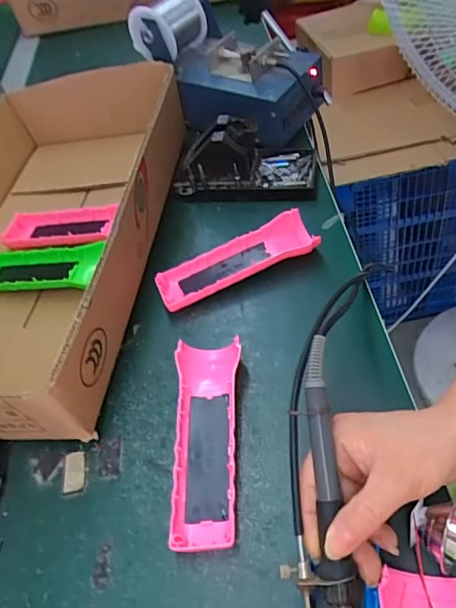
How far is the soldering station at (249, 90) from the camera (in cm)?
59.5
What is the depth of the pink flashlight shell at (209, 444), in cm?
35.8
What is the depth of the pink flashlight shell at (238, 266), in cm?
46.2
